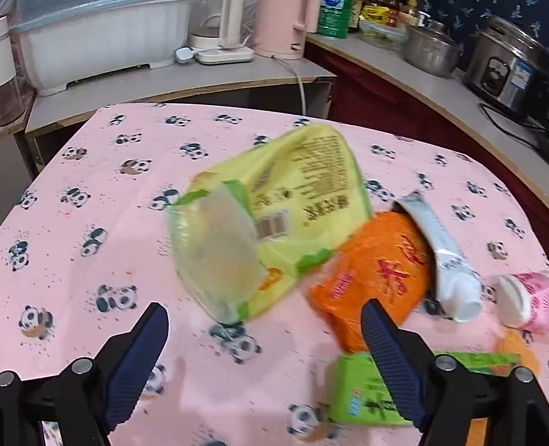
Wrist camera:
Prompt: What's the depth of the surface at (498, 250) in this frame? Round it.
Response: I'd estimate 29 centimetres.

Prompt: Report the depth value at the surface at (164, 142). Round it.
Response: That's 35 centimetres.

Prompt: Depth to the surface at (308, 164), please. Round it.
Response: It's roughly 22 centimetres from the lens.

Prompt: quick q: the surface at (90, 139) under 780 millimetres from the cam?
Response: Yep.

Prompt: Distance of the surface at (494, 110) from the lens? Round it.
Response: It's 61 centimetres away.

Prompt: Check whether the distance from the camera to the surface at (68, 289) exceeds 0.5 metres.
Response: Nope.

